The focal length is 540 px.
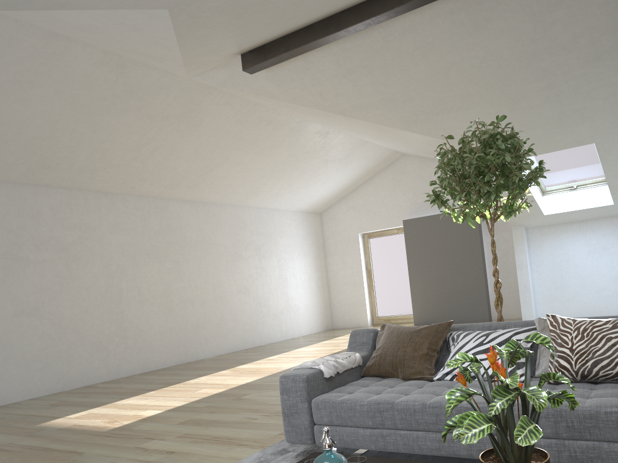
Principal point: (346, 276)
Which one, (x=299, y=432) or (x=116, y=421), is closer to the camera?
(x=299, y=432)

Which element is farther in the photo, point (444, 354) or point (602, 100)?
point (602, 100)

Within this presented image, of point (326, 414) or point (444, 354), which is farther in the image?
point (444, 354)

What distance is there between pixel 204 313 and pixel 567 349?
7.66m

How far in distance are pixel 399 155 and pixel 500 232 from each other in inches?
108

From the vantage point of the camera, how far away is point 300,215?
1211 centimetres

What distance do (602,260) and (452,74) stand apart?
4.64 meters

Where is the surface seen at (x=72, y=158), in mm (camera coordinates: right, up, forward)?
(-3538, 1521, 6918)

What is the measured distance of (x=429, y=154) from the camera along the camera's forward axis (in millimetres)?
10092

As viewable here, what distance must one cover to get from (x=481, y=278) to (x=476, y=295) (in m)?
0.35

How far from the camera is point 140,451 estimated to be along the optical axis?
148 inches

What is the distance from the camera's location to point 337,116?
700cm

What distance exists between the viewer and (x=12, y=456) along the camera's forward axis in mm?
3998

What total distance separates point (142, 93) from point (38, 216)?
2.30 metres

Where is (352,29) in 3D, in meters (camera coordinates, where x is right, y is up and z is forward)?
(0.06, 2.40, 5.21)

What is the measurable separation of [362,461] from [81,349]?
22.1 feet

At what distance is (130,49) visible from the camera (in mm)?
5137

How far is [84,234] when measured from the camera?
7.64m

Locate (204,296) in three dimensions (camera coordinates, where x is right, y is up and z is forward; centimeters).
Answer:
(-249, -37, 944)

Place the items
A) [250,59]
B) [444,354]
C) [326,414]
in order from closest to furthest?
[326,414], [444,354], [250,59]

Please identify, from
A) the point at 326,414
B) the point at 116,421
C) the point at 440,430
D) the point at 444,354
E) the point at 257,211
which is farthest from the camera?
the point at 257,211

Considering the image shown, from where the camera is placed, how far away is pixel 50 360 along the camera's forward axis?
7.06 meters

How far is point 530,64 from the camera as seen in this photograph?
5.70 metres
